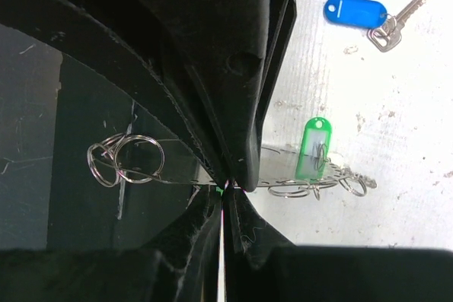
Q: If the image is covered over from the top downward, is the blue key seen at x=355, y=11 hidden before the green tag seen at x=317, y=136?
A: Yes.
Q: Which of the green tag seen at x=317, y=136 or the blue key seen at x=355, y=11 survives longer if the picture is cropped downward from its top?
A: The green tag.
